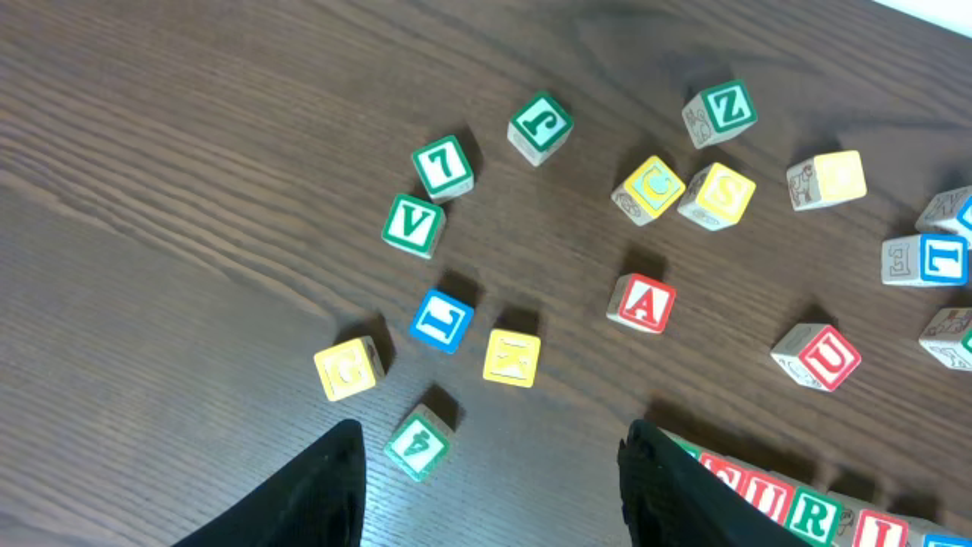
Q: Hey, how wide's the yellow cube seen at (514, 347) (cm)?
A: 3.0
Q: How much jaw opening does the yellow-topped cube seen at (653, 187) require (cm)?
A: 3.8
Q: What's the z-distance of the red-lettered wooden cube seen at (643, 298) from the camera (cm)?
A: 30.0
